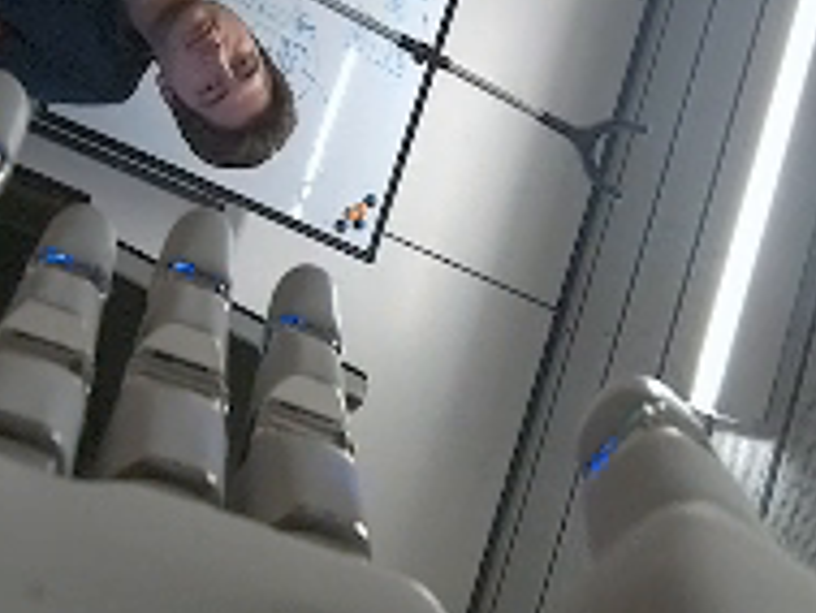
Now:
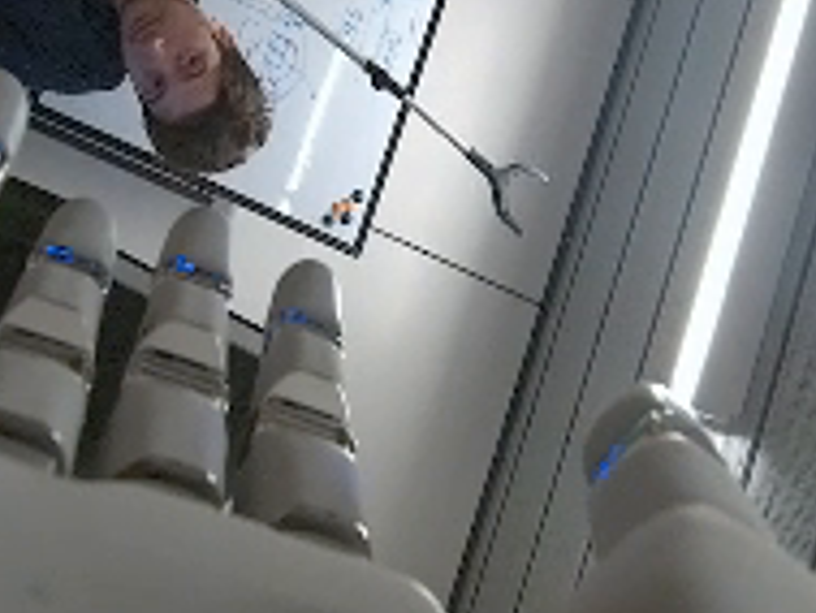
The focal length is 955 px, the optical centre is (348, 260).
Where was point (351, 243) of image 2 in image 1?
[363, 248]
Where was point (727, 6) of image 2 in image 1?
[742, 4]
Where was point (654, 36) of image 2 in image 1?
[667, 36]
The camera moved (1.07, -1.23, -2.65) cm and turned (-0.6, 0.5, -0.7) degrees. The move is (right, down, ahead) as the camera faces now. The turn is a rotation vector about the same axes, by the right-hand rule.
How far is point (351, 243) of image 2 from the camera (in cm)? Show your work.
Match in image 1: (363, 248)
Lens distortion: small
Corrected for the turn = (363, 248) rotated by (0.6, -0.5, 0.7) degrees = (355, 238)
Disparity in y = 238 - 243 = -5 px, too small to triangulate
Estimated depth ~ 225.1 cm
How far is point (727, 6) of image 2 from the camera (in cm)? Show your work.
Match in image 1: (742, 4)
Lens distortion: small, but non-square pixels can throw off triangulation
Estimated depth ~ 240.0 cm
